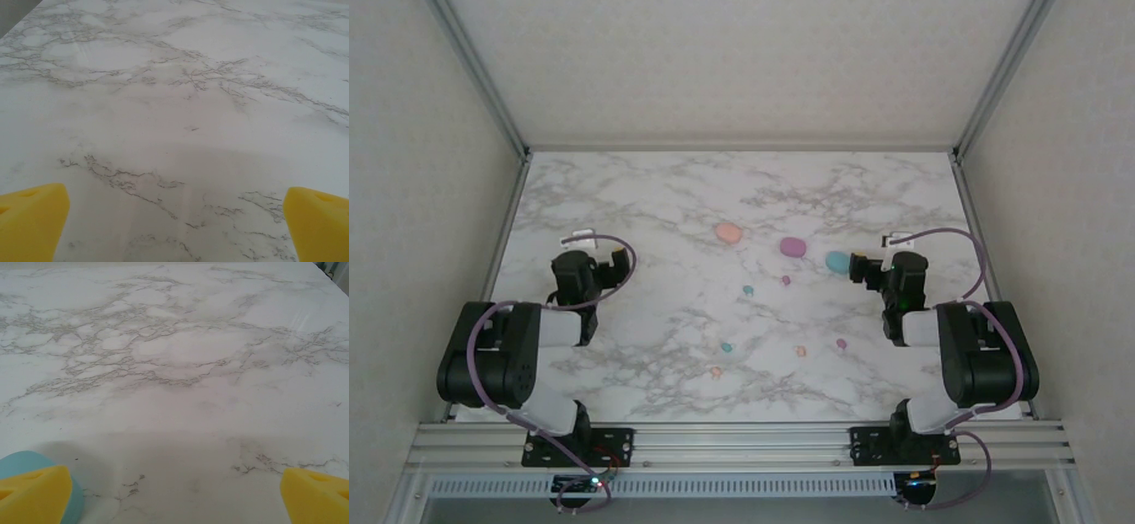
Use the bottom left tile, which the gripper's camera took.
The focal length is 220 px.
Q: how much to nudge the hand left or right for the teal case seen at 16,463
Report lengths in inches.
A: Left by 3.8 inches.
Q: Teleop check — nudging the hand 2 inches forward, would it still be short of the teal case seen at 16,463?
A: No.
